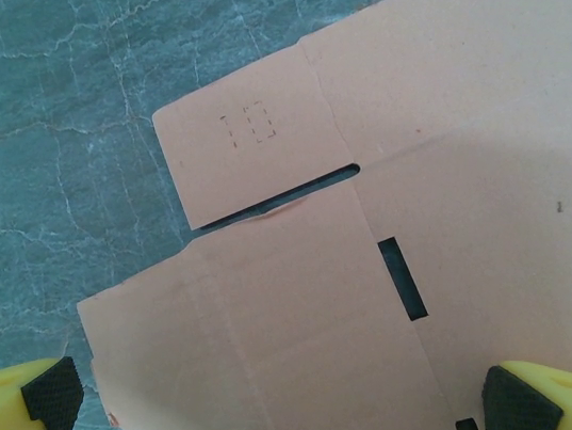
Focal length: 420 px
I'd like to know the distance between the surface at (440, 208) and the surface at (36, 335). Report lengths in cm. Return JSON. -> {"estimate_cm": 11.5}
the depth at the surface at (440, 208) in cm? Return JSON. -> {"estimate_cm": 10.5}
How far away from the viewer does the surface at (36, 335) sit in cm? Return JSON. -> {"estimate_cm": 11.6}
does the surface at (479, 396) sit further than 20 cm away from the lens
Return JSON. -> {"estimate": false}
